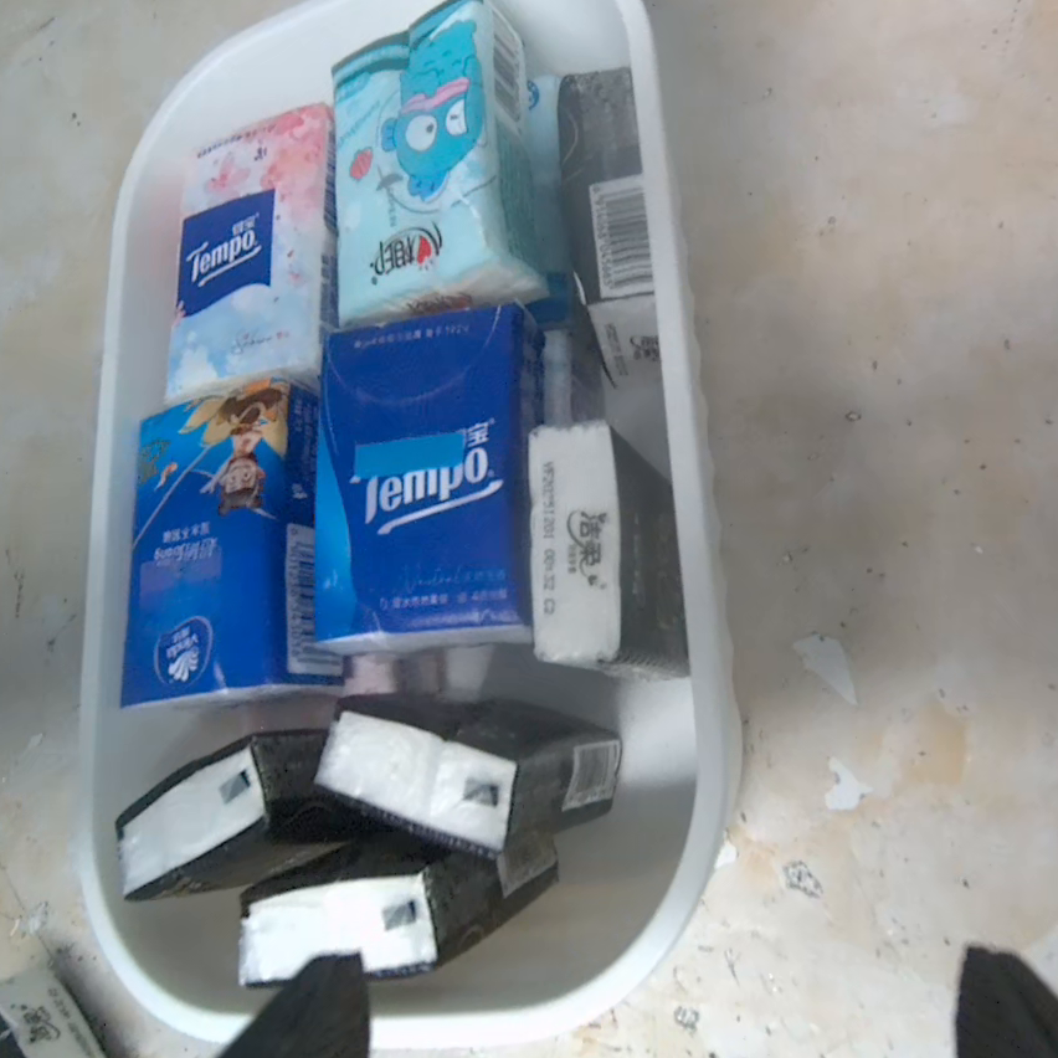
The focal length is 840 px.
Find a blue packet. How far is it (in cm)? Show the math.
Position in the image: (221, 583)
Opposite edges: (207, 396), (231, 694)
Size in the image = √((231 - 207)² + (694 - 396)²) = 299 px
Physical size ≈ 7.2 cm
Depth = focal length × physical size / size in the image = 840 × 7.2 / 299 = 20.2 cm
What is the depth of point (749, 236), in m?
0.245
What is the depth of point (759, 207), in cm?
24.6
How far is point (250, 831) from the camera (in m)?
0.175
